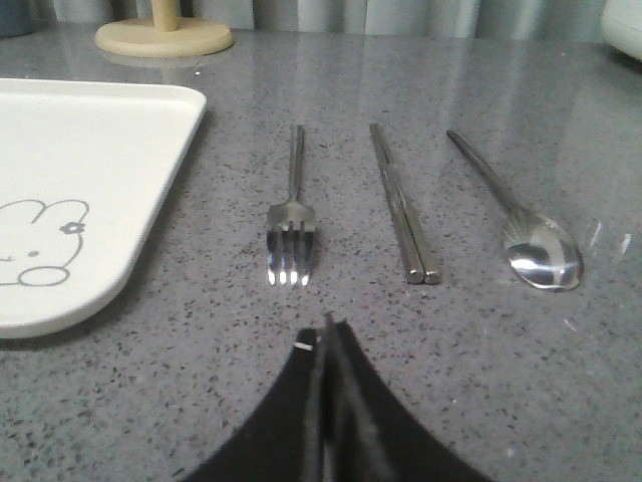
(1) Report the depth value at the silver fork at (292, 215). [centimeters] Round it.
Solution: About 24 cm.
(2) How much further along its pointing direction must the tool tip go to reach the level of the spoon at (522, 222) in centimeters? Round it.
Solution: About 15 cm.
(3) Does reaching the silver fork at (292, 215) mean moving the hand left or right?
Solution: Left.
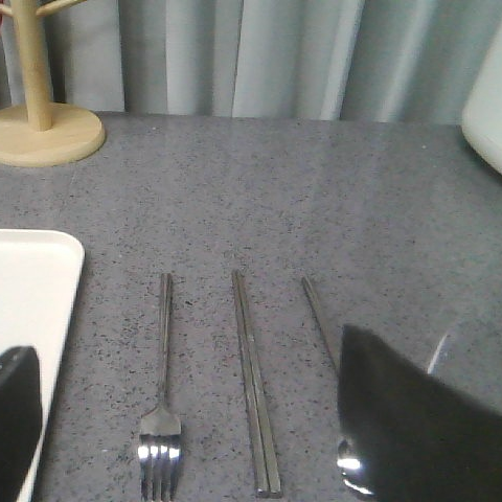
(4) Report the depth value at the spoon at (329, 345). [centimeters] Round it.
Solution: About 37 cm.
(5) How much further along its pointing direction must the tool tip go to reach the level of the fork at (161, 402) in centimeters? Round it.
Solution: About 17 cm.
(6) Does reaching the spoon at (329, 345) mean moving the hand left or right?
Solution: Right.
